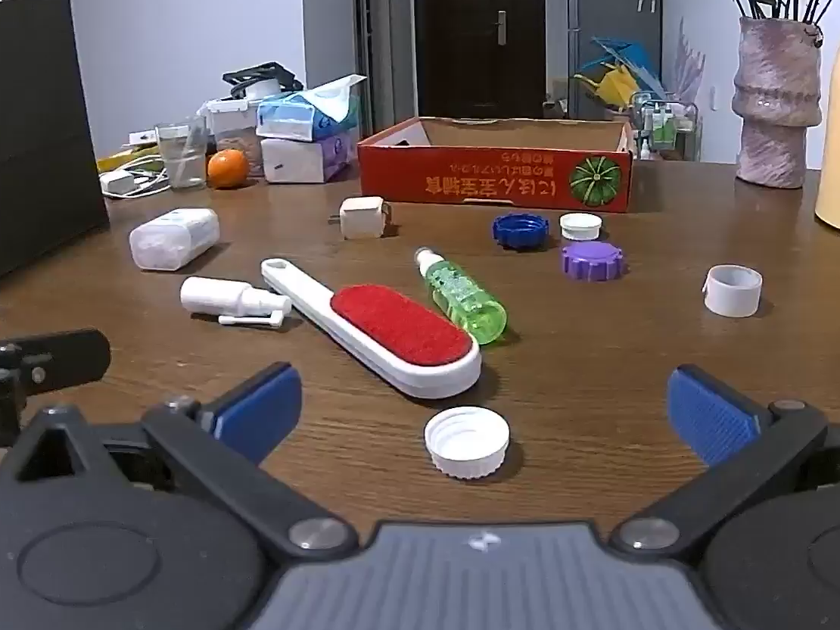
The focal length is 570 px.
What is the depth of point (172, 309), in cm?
42.1
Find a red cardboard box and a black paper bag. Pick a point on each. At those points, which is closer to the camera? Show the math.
Red cardboard box: at (570, 165), depth ≈ 62.0 cm
Black paper bag: at (20, 176), depth ≈ 49.6 cm
Compare the depths: 49.6 < 62.0
Answer: black paper bag
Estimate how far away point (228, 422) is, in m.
0.093
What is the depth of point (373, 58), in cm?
414.6
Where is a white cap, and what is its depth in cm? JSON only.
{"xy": [466, 438], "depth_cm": 26.9}
